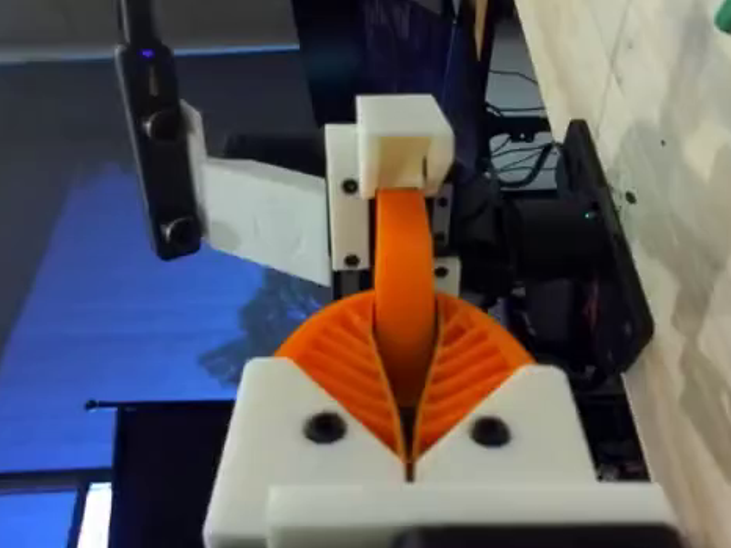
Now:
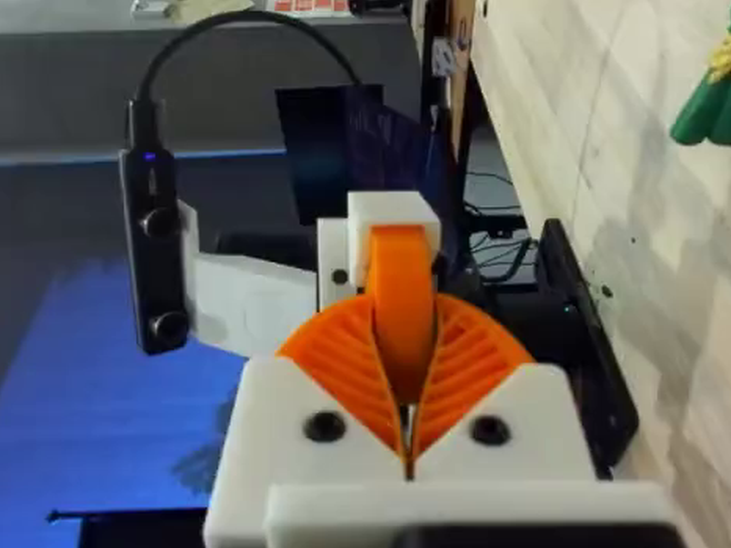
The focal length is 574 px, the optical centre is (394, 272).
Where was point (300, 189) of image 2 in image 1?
[314, 87]
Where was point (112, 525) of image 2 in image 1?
[146, 415]
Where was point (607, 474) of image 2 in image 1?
[618, 381]
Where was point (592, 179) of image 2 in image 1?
[622, 76]
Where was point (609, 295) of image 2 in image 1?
[632, 202]
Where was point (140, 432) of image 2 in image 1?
[166, 330]
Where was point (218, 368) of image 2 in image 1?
[239, 269]
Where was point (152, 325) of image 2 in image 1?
[165, 231]
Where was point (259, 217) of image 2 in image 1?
[274, 117]
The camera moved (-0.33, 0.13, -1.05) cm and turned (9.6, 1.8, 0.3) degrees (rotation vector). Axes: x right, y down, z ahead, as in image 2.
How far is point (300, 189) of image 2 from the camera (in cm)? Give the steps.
Same point in image 1: (314, 87)
Lens distortion: small
Corrected for the turn = (314, 87) rotated by (-9.6, -1.8, -0.3) degrees = (298, 188)
Shift in x = 298 - 300 = -2 px, too small to triangulate
Depth ~ 208.2 cm
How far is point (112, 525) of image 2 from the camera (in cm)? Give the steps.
Same point in image 1: (146, 415)
Lens distortion: small
Corrected for the turn = (146, 415) rotated by (-9.6, -1.8, -0.3) degrees = (110, 527)
Shift in x = 110 - 112 = -2 px, too small to triangulate
Depth ~ 138.9 cm
